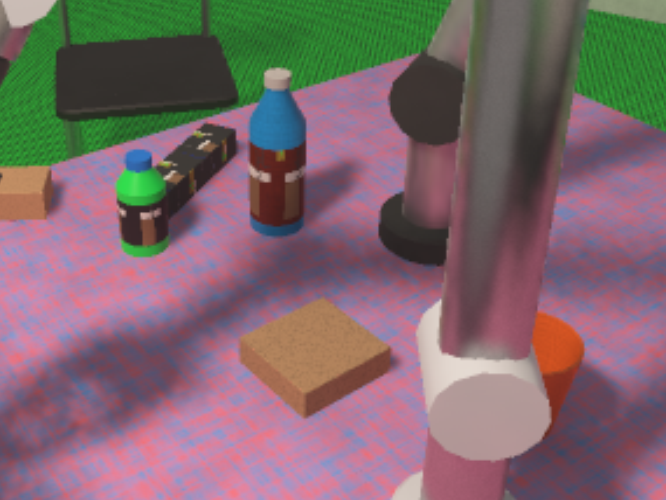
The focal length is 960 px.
The distance between the lens and the box at column 22, row 195 is 113 cm.
The vector from the box at column 22, row 195 to the bottle at column 141, row 206 has a length of 18 cm.
When the bottle at column 141, row 206 and point column 482, row 283 are compared by camera distance, the farther is the bottle at column 141, row 206.
Point column 10, row 192 is at a depth of 113 cm.
The photo places point column 431, row 202 at a depth of 108 cm.
